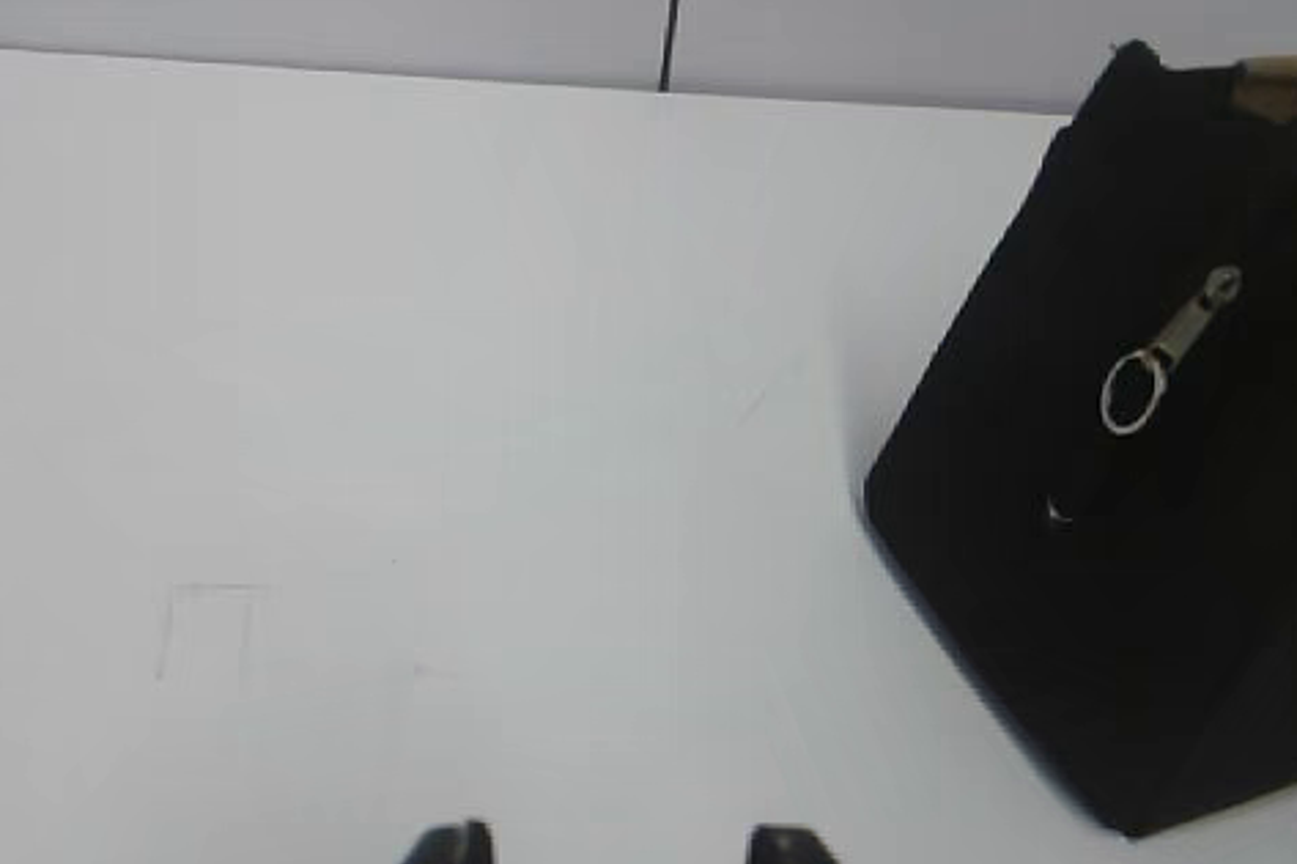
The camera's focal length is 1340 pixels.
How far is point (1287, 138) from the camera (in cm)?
29.7
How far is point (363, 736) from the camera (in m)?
0.392
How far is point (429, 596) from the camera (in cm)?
42.9
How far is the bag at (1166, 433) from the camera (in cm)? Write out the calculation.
Physical size ~ 19.5 cm
Edge pixels: (1166, 69), (1166, 824)
Size in pixels = 824 - 69 = 755 px
Depth = focal length * physical size / size in pixels = 1340 * 19.5 / 755 = 34.6 cm
